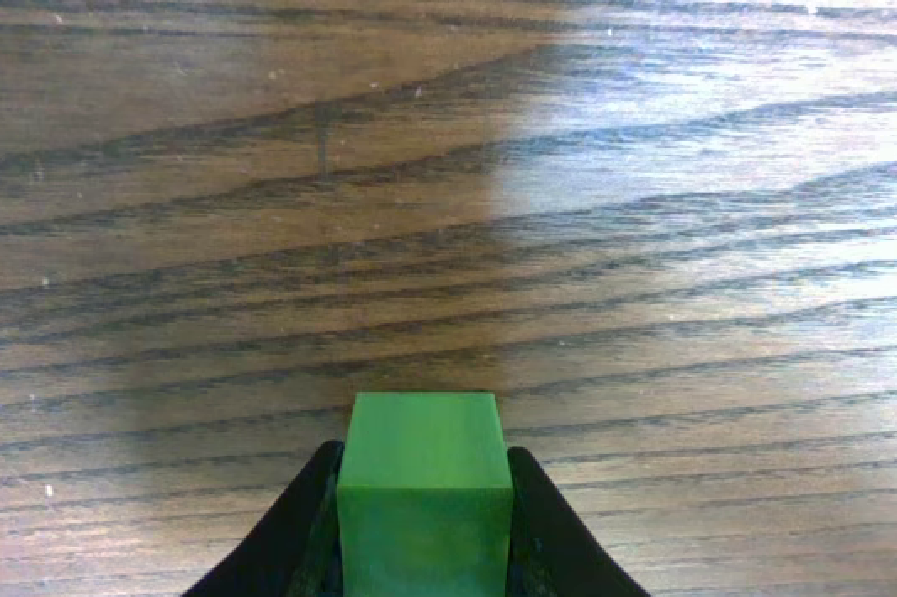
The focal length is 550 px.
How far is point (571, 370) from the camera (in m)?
0.102
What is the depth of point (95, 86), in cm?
8.1
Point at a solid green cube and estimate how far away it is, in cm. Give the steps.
Location: (424, 486)
Endpoints: (337, 499), (512, 499)
Size in the image = 512 - 337 = 175 px
Real size ≈ 2.5 cm
Distance from the camera = focal length · real size / size in the image = 550 · 2.5 / 175 = 7.9 cm
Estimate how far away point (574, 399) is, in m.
0.104
